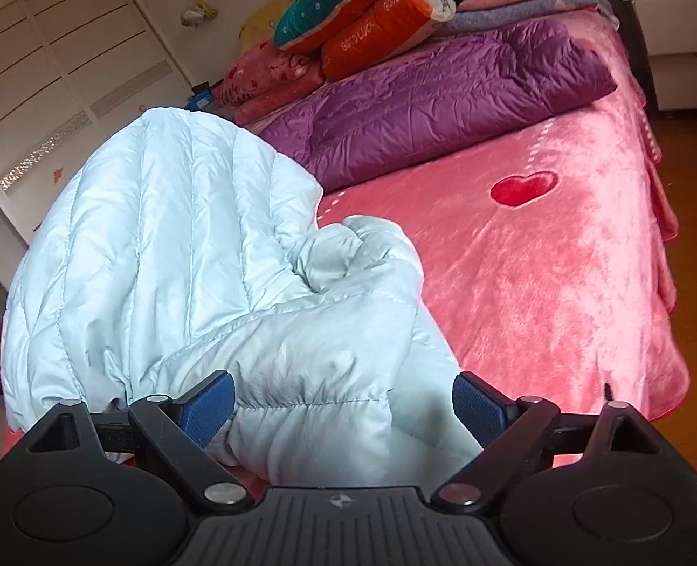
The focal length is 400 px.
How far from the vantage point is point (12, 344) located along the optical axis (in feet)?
0.527

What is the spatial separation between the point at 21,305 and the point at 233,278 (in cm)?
13.0

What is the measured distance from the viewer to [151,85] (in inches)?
88.10

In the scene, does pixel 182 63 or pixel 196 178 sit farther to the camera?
pixel 182 63

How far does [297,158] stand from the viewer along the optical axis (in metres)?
0.476

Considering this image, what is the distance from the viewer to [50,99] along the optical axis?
1732 mm

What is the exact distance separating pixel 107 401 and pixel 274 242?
15.2 centimetres

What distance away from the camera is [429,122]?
0.394 meters

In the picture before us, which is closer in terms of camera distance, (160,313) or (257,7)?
(160,313)

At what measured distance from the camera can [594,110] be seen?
345 mm

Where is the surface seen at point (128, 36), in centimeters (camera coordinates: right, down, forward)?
(-149.8, -168.1, 205.1)

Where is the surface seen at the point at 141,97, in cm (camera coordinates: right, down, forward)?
(-136.0, -122.0, 219.4)

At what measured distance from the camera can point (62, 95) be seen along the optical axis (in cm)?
179.1

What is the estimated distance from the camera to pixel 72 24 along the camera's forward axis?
68.25 inches

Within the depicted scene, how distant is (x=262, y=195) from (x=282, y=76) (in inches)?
54.63

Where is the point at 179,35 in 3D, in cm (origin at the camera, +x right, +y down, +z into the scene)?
(-112.2, -165.2, 213.9)

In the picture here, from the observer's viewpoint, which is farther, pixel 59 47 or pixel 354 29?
pixel 59 47

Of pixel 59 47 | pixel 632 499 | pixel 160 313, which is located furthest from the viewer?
pixel 59 47

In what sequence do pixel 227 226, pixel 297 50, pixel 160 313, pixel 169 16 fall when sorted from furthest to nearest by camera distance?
pixel 169 16, pixel 297 50, pixel 227 226, pixel 160 313

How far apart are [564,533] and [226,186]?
262 mm

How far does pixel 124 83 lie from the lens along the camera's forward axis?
209.3cm

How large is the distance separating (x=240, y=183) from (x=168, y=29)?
2.749m
